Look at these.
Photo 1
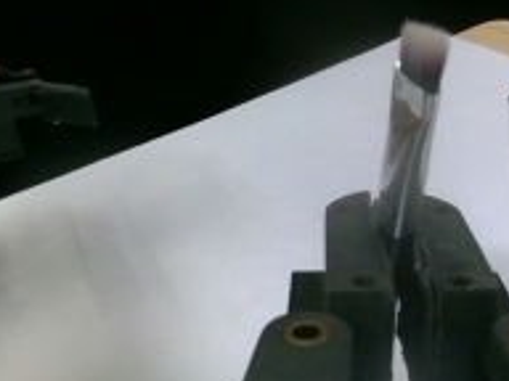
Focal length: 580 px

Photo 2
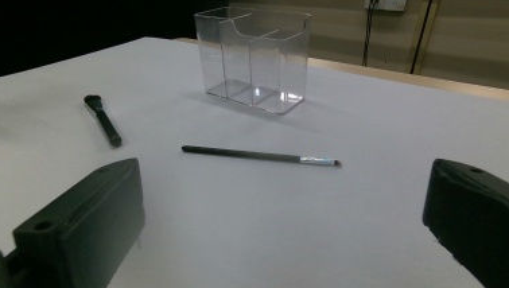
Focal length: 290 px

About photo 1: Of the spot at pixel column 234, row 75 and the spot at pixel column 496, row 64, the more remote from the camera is the spot at pixel column 234, row 75.
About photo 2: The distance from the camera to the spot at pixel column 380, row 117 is 32 cm.
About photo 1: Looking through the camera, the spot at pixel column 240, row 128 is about 54 cm away.
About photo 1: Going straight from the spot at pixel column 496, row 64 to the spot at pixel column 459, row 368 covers 48 cm.
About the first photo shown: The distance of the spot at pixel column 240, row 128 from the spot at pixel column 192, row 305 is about 23 cm.
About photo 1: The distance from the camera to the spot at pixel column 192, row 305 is 36 cm.
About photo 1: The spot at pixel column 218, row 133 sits 55 cm from the camera.
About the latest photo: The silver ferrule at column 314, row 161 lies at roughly 26 cm from the camera.
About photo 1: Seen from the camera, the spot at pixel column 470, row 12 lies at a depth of 106 cm.
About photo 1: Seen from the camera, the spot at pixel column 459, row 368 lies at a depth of 8 cm.
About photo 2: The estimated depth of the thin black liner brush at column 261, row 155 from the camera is 27 cm.
